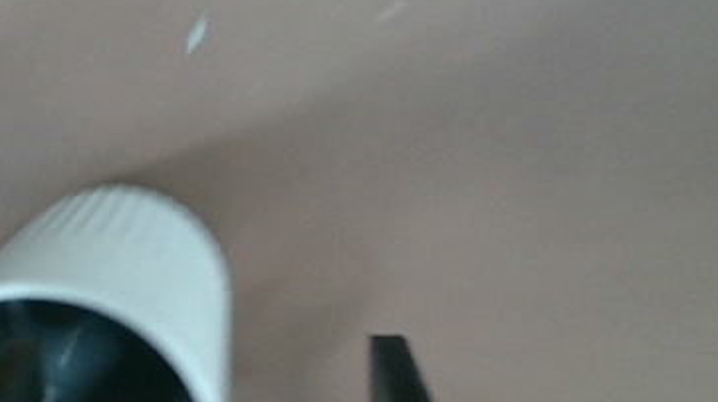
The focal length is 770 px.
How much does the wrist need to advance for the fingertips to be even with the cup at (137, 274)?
3 centimetres
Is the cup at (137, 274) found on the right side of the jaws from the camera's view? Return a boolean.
false
